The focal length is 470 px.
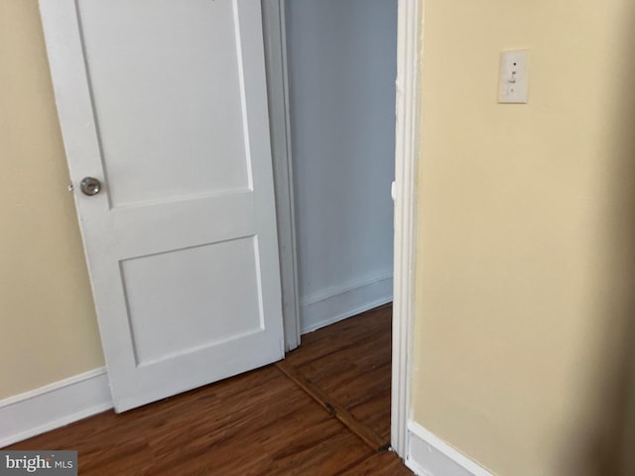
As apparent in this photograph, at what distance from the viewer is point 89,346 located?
1.88 m

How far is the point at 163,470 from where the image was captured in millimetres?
1606

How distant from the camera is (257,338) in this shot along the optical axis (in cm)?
213

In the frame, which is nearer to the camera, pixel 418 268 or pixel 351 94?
pixel 418 268

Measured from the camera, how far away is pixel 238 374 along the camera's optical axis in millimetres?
2139

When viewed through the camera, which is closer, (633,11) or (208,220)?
(633,11)

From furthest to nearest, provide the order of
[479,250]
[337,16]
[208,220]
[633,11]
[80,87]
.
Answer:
1. [337,16]
2. [208,220]
3. [80,87]
4. [479,250]
5. [633,11]

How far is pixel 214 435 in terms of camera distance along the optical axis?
1764mm

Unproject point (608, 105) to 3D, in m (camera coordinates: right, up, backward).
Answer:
(0.57, 0.26, -0.93)

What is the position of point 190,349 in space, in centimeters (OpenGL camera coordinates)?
(-53, -47, -198)

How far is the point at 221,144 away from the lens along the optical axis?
1.87 meters

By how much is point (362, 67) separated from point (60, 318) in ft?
5.83

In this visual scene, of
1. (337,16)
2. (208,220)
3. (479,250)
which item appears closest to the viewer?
(479,250)

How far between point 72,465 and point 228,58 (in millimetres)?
1566

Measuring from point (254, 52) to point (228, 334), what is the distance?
1.17m

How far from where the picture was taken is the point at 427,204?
4.38 feet

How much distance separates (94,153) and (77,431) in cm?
105

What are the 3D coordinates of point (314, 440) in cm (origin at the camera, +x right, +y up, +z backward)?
(-1, -74, -172)

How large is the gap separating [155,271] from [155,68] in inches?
29.5

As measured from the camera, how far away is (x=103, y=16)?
157 centimetres

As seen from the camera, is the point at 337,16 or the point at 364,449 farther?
the point at 337,16

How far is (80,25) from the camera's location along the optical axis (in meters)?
1.54

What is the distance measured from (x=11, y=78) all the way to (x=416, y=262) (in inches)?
56.4
